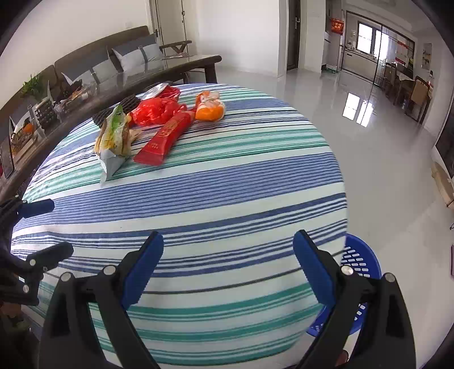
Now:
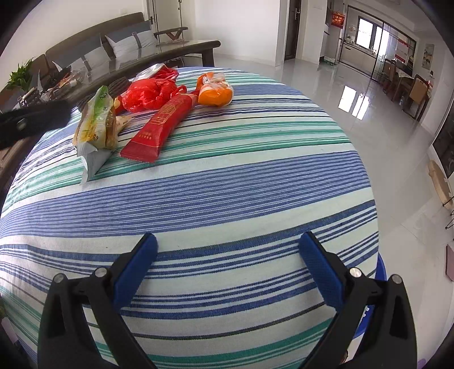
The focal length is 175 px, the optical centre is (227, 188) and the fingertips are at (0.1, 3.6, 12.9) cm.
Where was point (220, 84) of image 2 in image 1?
[213, 102]
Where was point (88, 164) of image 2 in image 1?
[107, 168]
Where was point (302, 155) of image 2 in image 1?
[278, 158]
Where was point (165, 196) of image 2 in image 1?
[167, 190]
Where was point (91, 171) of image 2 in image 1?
[109, 173]
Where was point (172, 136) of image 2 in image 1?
[175, 146]
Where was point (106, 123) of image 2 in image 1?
[122, 135]
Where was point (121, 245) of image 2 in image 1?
[133, 225]
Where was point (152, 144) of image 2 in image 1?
[159, 152]
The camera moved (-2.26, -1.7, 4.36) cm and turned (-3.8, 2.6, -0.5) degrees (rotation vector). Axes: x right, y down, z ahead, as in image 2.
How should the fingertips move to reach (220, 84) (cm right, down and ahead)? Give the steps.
In image 1: (213, 102)
Lens distortion: significant, but it mostly cancels in the depth
Corrected for the turn = (213, 102) rotated by (3.8, -2.6, 0.5) degrees = (205, 86)
Shift in x = 205 - 220 = -15 px
Pixels from centre = 205 - 227 = -22 px
Depth = (focal length · move right - pixels from centre · move ahead) / shift = (175 · (-2.26) - (-22) · 4.36) / (-15) = (-395.5 - (-95.92)) / (-15) = -299.58 / (-15) = 20.0 cm
Right of the camera ≈ -0.9 cm
Down from the camera ≈ -13.6 cm
From the fingertips = (right, down, depth) - fingertips = (-0.9, -13.6, 20.0) - (0.1, 3.6, 12.9) = (-1.0, -17.2, 7.1) cm
Between the fingers? no
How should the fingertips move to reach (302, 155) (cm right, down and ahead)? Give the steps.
In image 1: (278, 158)
Lens distortion: too large to triangulate
Depth ≈ 16.7 cm
Right of the camera ≈ 7.9 cm
Down from the camera ≈ -3.4 cm
From the fingertips = (right, down, depth) - fingertips = (7.9, -3.4, 16.7) - (0.1, 3.6, 12.9) = (7.8, -7.0, 3.8) cm
Between the fingers? no
